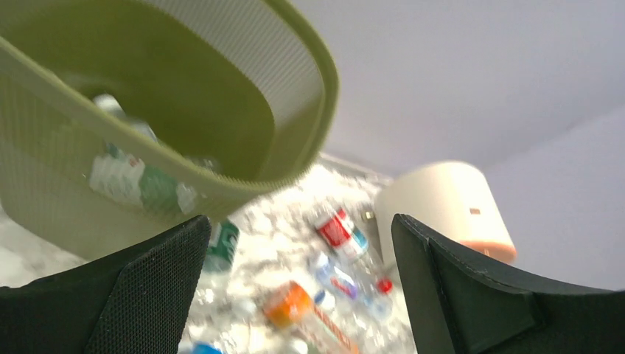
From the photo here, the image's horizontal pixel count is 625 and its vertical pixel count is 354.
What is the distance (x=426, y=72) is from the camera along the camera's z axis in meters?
0.568

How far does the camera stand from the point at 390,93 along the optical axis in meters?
0.604

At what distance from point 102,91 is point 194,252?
1.242ft

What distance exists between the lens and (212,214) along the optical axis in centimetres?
22.4

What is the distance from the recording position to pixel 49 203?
0.887 feet

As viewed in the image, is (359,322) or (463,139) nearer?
(359,322)

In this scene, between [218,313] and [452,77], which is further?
[452,77]

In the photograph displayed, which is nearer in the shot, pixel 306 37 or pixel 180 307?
pixel 180 307

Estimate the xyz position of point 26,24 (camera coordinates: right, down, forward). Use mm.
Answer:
(-228, -123, 251)

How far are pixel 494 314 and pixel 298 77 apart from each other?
0.332 m

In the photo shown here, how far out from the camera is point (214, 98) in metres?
0.422

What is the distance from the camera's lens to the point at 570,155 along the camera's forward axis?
2.591ft

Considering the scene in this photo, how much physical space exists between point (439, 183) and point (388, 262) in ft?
0.590

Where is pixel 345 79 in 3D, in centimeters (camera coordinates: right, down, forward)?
(5.2, -17.9, 56.0)

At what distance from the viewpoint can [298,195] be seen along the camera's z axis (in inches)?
25.33

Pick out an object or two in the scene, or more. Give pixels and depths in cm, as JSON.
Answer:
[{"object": "bin", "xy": [136, 184], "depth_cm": 20.8}]

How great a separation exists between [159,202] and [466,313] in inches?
8.03

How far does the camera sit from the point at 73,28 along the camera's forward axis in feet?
0.987
